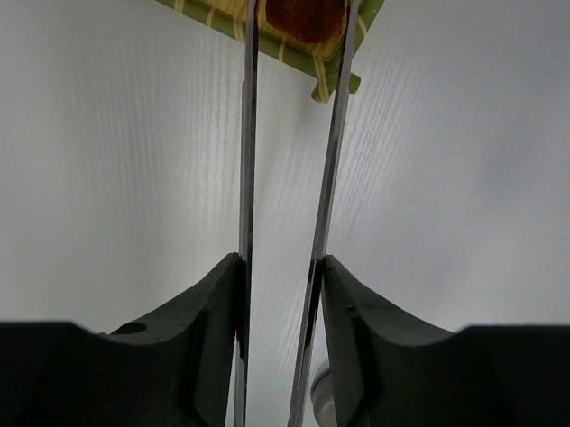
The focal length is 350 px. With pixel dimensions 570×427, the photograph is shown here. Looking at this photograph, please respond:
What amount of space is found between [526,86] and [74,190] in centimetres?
28.2

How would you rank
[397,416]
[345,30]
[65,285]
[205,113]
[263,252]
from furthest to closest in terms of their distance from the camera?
1. [65,285]
2. [263,252]
3. [205,113]
4. [345,30]
5. [397,416]

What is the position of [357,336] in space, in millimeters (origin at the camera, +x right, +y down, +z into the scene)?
(15, 26, 72)

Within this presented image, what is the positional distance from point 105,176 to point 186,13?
117 mm

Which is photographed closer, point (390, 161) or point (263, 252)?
point (390, 161)

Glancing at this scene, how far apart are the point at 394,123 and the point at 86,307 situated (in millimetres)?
284

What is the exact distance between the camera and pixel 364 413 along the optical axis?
7.1 cm

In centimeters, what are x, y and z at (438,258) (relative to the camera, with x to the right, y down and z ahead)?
(10.9, 3.2, 24.6)

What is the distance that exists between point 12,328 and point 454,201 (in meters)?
0.233

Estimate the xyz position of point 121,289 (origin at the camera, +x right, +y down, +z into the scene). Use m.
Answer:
(-0.133, 0.062, 0.284)

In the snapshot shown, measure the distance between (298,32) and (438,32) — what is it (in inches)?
2.88

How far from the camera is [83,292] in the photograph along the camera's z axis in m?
0.289

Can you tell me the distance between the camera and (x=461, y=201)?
0.730 feet

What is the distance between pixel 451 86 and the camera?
0.617 feet

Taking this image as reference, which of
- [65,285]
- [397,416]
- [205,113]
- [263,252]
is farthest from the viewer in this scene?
[65,285]

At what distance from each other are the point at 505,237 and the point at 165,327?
0.776ft

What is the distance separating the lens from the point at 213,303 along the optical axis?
9.1 centimetres

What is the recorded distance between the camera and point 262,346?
307mm

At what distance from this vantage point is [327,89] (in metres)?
0.166

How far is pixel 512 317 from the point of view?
27.0 cm

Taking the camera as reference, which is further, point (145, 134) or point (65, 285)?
point (65, 285)

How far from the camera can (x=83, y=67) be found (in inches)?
7.69

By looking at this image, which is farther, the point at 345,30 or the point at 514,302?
the point at 514,302
